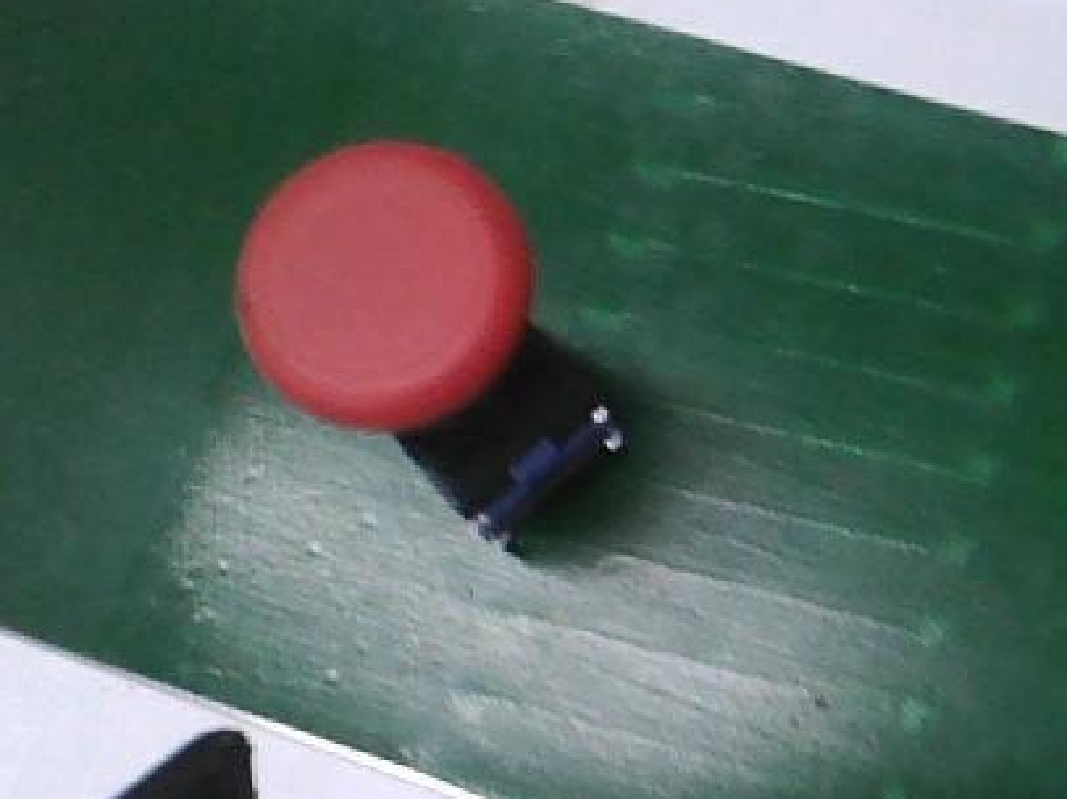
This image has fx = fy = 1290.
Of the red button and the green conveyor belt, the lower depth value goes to the red button.
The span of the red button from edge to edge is 4 cm.
